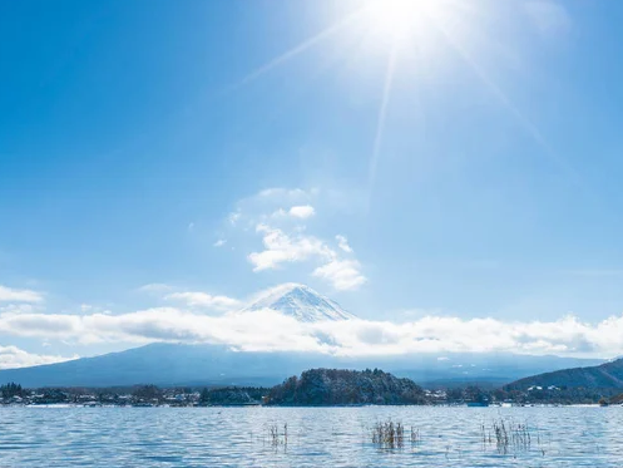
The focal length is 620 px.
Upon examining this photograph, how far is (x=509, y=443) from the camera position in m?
74.8

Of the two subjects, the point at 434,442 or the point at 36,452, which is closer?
the point at 36,452

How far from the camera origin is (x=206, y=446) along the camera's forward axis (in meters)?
74.4

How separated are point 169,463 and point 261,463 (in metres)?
8.24

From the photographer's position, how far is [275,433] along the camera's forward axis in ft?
259

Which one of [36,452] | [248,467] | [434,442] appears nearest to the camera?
[248,467]

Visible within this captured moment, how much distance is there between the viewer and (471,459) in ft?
191

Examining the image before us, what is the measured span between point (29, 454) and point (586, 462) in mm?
53690

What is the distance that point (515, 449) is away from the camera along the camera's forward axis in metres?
67.5

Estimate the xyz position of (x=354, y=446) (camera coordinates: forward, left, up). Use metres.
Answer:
(74.59, -5.12, -25.59)

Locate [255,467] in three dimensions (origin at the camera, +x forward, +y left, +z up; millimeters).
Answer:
(53610, 4924, -20316)

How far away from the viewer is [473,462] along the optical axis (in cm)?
5607

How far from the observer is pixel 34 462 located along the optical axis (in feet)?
183

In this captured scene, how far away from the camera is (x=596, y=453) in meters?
62.7

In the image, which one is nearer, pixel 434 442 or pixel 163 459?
pixel 163 459

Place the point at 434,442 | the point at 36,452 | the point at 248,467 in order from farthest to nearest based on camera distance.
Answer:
the point at 434,442
the point at 36,452
the point at 248,467

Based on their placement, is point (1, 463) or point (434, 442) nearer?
point (1, 463)

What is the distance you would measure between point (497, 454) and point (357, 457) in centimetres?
1428

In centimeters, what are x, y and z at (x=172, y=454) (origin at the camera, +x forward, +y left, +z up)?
(6305, 1431, -2268)

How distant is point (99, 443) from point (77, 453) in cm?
1410

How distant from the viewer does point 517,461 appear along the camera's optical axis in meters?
56.7

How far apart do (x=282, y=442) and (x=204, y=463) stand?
989 inches

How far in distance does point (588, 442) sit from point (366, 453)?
31.0 m
